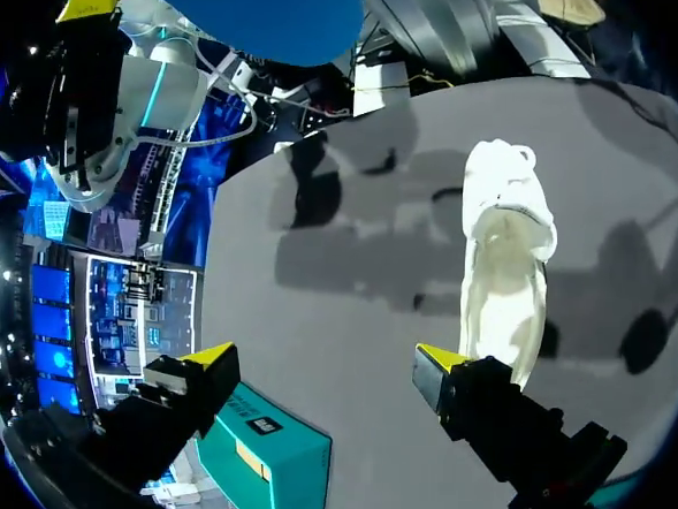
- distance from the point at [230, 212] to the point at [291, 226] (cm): 32.7
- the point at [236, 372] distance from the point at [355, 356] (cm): 28.7
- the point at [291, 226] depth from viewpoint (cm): 49.2
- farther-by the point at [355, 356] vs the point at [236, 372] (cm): 25.8
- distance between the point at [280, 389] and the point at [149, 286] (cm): 636.3
